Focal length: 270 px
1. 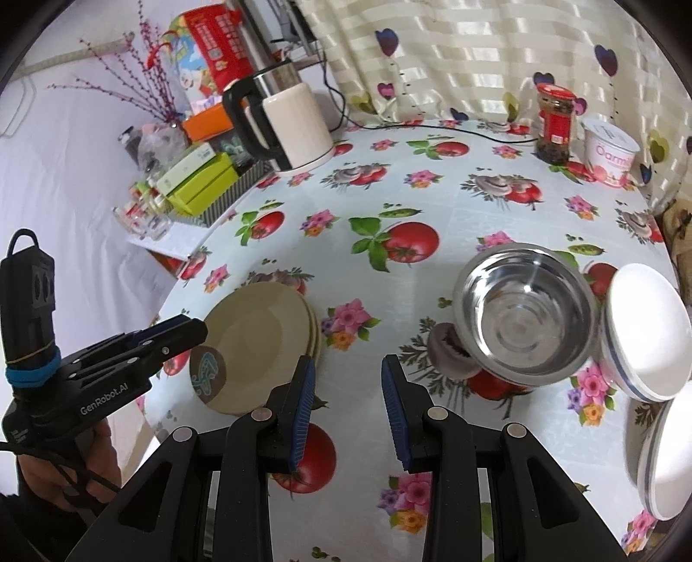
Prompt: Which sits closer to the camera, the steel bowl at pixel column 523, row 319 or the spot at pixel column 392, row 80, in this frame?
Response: the steel bowl at pixel column 523, row 319

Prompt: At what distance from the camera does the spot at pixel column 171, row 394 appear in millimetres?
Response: 283 millimetres

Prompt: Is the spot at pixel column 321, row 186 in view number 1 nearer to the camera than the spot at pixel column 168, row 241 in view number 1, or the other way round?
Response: the spot at pixel column 321, row 186 in view number 1

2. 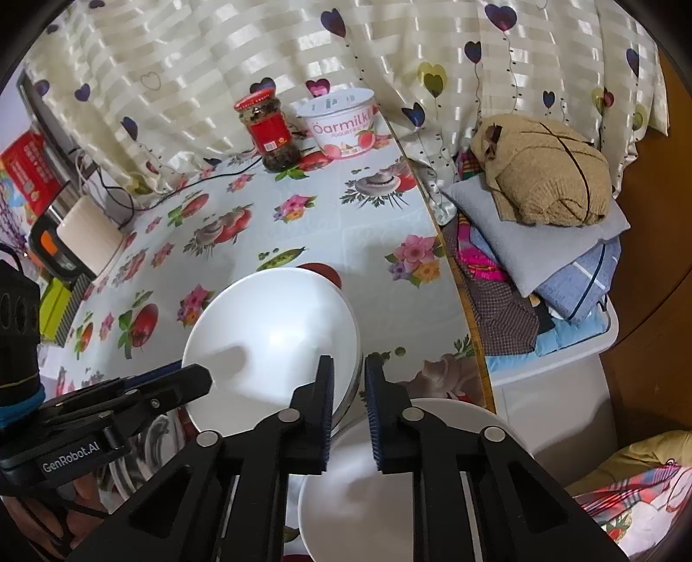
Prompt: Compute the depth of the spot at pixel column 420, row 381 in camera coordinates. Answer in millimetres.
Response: 169 millimetres

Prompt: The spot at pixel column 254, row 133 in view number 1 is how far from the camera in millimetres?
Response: 388 millimetres

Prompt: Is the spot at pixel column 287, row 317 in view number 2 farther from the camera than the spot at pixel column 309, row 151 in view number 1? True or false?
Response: false

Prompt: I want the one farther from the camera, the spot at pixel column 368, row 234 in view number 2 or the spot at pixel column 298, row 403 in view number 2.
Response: the spot at pixel column 368, row 234 in view number 2

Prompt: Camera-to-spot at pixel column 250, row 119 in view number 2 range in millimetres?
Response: 301 millimetres

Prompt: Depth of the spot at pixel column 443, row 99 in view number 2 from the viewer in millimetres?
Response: 378 millimetres

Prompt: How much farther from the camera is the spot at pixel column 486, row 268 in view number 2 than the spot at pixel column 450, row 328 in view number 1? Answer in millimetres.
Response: 238 millimetres

